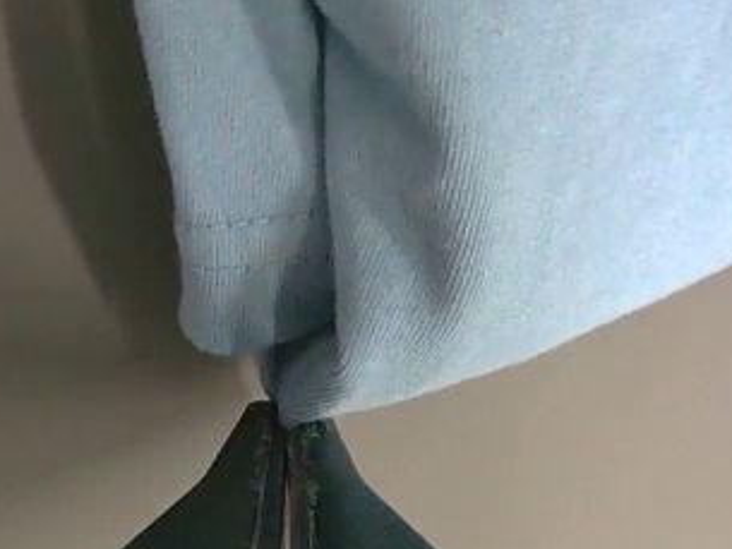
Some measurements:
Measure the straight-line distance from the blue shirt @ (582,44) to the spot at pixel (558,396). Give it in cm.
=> ~10.2 centimetres
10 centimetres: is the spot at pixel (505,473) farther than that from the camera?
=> yes
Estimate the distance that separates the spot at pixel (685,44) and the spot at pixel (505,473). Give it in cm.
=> ~10.4 centimetres
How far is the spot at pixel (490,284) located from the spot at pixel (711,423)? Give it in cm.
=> ~14.7 centimetres
